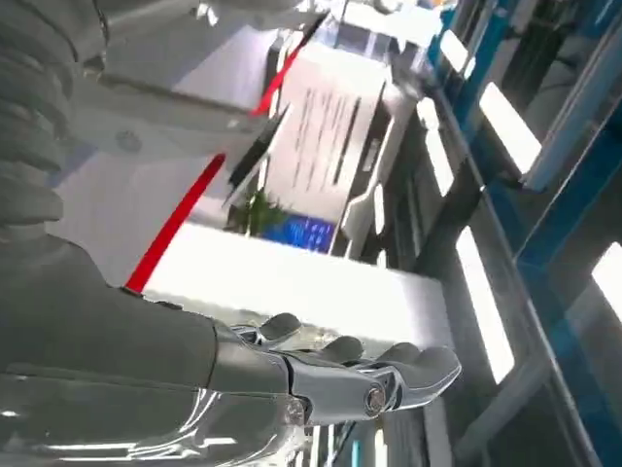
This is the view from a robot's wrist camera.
The distance from the camera to the surface at (123, 145) is 5.3 feet.
The distance from the camera to the surface at (110, 66) exceeds that to the surface at (107, 125) by 2.7 feet.
The distance from the camera to the surface at (72, 164) is 7.3 feet.
As the crow flies, the surface at (107, 125) to the surface at (123, 145) is 0.3 feet.
